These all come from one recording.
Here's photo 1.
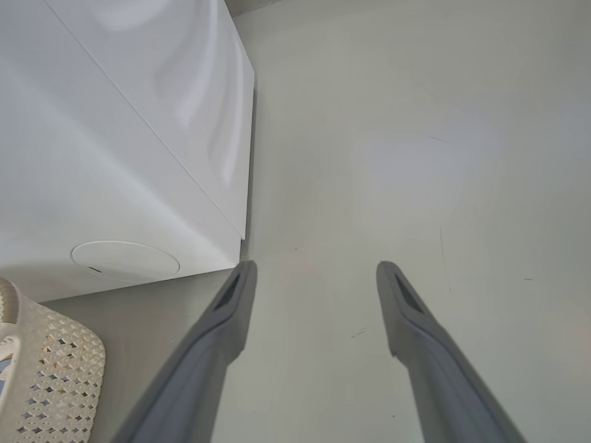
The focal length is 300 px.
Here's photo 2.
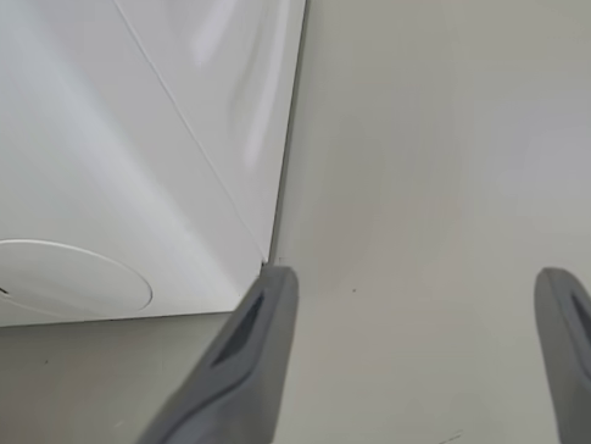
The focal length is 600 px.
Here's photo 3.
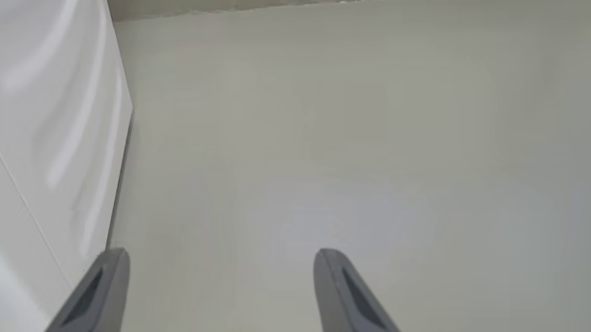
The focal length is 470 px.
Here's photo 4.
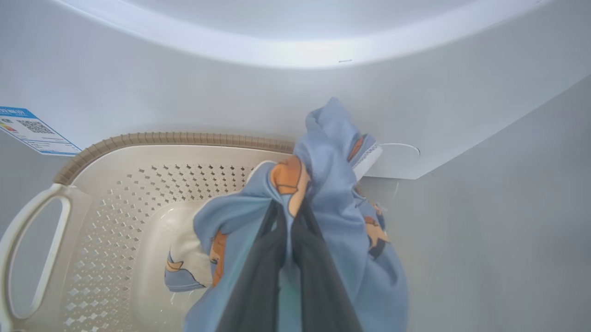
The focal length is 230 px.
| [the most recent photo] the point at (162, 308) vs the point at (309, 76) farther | point at (162, 308) |
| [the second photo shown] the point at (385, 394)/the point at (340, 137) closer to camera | point at (385, 394) |
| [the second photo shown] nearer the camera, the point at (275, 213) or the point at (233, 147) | point at (233, 147) |
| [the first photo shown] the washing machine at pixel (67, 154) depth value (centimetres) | 19 |
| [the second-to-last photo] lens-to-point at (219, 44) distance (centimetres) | 79 |
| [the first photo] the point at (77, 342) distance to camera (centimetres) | 33 |
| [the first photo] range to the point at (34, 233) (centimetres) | 27 |
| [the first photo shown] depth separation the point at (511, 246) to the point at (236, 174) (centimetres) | 10 |
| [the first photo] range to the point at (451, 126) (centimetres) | 38 |
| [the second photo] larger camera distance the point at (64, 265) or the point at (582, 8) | point at (582, 8) |
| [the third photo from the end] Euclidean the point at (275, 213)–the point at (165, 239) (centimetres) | 13 |
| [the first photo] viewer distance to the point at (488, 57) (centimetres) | 42 |
